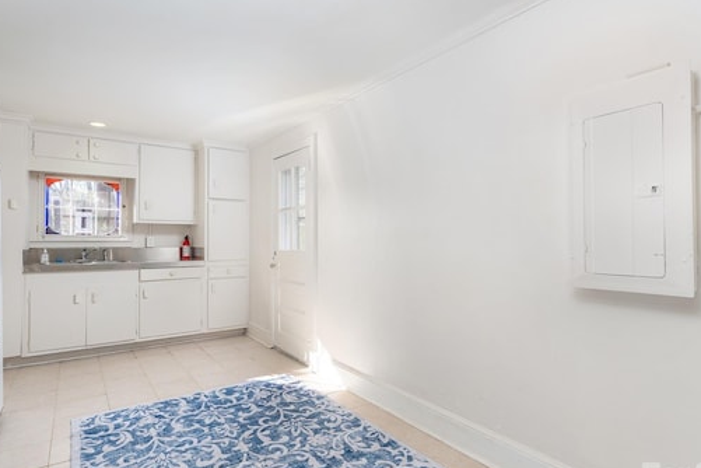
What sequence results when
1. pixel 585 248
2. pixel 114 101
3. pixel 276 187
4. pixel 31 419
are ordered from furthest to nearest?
pixel 276 187
pixel 114 101
pixel 31 419
pixel 585 248

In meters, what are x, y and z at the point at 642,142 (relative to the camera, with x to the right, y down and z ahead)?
(1.12, -0.35, 1.59)

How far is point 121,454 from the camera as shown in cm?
222

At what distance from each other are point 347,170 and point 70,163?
3.05 meters

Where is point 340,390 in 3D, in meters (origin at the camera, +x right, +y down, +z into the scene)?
(-0.08, 1.28, 3.27)

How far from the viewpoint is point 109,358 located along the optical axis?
4.11m

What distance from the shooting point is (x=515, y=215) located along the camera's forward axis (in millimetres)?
2079

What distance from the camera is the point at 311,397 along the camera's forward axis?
309cm

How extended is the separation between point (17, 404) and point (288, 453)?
2.25 m

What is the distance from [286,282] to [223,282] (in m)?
1.09

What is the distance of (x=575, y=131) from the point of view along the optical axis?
1.80 metres

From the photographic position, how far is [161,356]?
415cm

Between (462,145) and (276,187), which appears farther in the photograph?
(276,187)

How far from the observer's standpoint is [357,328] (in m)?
3.23

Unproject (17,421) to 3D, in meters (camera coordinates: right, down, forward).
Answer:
(-2.27, 1.28, 2.64)

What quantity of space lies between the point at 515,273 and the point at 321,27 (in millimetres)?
1708

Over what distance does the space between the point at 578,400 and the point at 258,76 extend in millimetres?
2771

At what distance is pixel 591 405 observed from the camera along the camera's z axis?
1.77m

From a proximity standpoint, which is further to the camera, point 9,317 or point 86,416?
point 9,317

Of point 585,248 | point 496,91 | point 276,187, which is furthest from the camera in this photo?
point 276,187

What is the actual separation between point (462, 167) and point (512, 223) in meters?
0.47

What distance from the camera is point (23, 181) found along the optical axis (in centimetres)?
375

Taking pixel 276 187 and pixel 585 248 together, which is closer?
pixel 585 248
